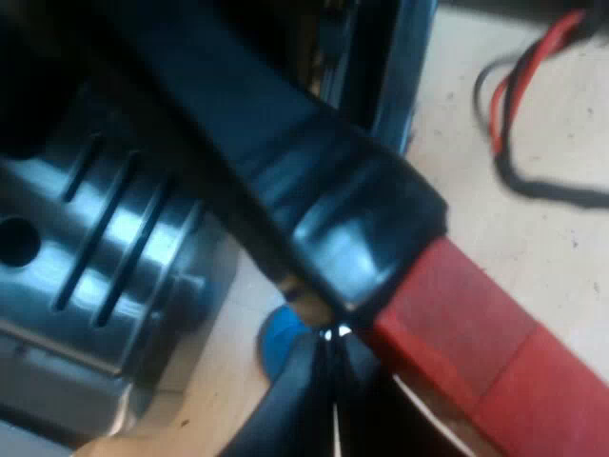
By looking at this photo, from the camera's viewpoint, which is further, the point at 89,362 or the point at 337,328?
the point at 89,362

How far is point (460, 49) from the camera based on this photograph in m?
0.318

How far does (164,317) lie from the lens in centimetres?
21.5

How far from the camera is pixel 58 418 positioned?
0.201m

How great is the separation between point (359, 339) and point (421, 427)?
0.030 metres

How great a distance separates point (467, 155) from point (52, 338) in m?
0.216

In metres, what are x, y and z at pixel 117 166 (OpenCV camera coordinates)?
(-0.074, -0.029, 0.219)

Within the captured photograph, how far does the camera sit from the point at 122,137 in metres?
0.222

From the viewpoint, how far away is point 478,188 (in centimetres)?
30.2

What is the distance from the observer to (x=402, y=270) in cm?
9.8

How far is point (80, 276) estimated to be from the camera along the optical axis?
0.209 m

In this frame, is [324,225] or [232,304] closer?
[324,225]

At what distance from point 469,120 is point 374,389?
249 mm

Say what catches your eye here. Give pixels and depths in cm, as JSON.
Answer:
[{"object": "pale wooden table", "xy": [533, 262], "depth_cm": 29.7}, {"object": "black slotted drip tray", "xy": [105, 248], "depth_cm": 21.2}]

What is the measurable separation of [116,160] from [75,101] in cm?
2.8

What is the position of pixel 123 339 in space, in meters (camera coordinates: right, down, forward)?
(-0.068, 0.035, 0.208)

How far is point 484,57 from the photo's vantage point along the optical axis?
31.7 cm
